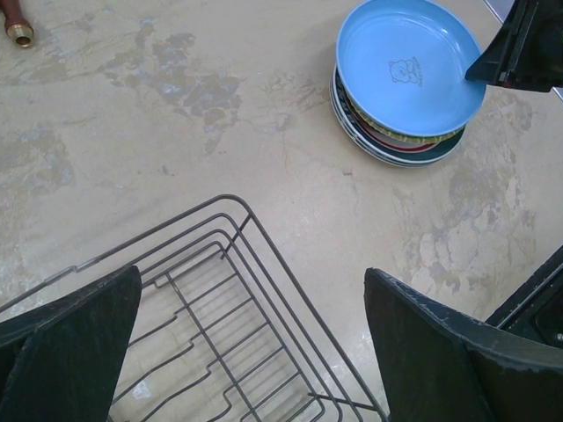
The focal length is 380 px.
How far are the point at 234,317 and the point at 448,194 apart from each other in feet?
1.106

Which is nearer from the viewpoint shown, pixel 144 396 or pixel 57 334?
pixel 57 334

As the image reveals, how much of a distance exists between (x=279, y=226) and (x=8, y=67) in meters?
0.359

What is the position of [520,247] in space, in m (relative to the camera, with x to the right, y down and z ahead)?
(0.336, 0.051, 0.540)

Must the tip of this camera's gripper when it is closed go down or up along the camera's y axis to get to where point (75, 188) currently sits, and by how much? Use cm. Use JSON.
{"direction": "up", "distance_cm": 4.9}

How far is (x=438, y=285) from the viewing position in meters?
0.488

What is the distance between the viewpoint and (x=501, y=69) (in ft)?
1.373

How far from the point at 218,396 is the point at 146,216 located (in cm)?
20.4

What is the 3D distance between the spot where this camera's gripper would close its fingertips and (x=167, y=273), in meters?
0.279

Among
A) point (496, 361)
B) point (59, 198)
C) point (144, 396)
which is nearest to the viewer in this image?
point (496, 361)

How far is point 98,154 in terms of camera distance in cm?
41.9

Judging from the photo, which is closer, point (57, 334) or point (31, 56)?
point (57, 334)

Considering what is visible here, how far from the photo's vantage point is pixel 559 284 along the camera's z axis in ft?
1.734

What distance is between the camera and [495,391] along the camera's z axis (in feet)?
0.210

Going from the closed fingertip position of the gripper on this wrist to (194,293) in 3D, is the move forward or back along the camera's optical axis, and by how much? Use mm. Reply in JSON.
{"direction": "forward", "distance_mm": 256}

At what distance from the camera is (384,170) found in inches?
20.26

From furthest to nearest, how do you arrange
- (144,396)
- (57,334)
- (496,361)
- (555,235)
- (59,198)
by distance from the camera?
(555,235)
(59,198)
(144,396)
(57,334)
(496,361)

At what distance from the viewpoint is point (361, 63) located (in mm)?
481

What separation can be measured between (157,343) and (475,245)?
42.3 cm

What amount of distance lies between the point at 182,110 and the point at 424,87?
0.310 m

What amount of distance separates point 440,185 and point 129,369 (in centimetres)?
44.8

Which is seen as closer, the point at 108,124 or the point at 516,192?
the point at 108,124

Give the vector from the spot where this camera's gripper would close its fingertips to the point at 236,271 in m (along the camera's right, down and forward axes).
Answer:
(-0.039, 0.042, 0.276)

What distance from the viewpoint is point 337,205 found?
48.1 cm

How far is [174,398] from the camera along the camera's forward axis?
0.370 m

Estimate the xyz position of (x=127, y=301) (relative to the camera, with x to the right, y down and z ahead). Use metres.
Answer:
(-0.055, 0.032, 0.132)

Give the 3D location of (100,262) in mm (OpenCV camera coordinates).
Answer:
(-190, 54, 390)
